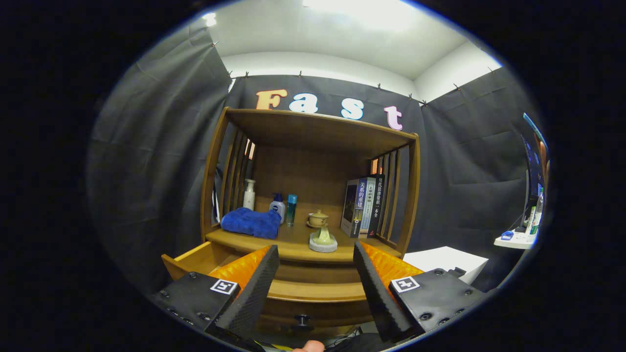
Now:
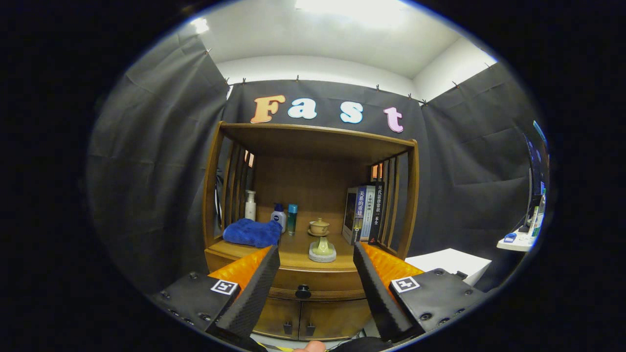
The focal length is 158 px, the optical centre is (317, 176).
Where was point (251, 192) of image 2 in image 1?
[251, 181]
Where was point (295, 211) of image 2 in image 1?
[294, 201]
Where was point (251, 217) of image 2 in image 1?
[249, 206]
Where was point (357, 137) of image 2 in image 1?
[361, 127]
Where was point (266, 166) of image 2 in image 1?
[266, 156]
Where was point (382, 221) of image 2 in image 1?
[382, 214]
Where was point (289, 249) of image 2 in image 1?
[289, 239]
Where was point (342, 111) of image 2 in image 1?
[343, 107]
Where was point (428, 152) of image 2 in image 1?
[426, 151]
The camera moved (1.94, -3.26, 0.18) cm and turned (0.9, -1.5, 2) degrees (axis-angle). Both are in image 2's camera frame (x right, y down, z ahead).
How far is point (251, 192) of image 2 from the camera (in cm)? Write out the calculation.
Same point in image 1: (251, 181)
Lens distortion: small
Corrected for the turn = (251, 181) rotated by (-0.9, 1.5, -2) degrees = (256, 186)
Parallax in y = 186 - 192 = -6 px, too small to triangulate
Estimated depth ~ 62.4 cm
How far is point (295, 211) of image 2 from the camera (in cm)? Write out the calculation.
Same point in image 1: (294, 201)
Lens distortion: small
Corrected for the turn = (294, 201) rotated by (-0.9, 1.5, -2) degrees = (299, 204)
Parallax in y = 204 - 211 = -7 px, too small to triangulate
Estimated depth ~ 65.7 cm
